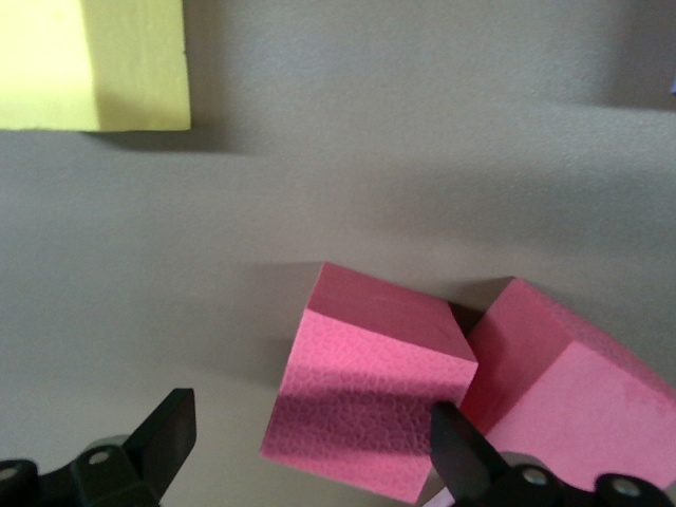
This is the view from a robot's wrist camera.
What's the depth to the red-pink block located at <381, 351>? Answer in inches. Maybe 5.3 inches.
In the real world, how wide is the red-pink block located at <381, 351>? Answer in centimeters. The red-pink block located at <381, 351>: about 5.0 centimeters.
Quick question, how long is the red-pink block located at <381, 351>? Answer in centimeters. 8.0 centimeters.
